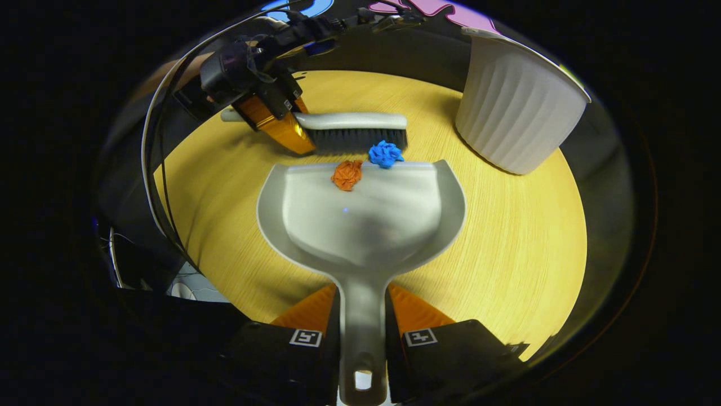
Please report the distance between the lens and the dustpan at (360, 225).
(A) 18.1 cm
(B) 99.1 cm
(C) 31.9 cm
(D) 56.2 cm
(A) 18.1 cm
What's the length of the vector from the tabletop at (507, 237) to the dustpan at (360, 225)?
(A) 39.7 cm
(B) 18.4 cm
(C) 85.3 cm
(B) 18.4 cm
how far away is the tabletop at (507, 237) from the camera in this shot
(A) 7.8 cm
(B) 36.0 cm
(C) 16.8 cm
(C) 16.8 cm
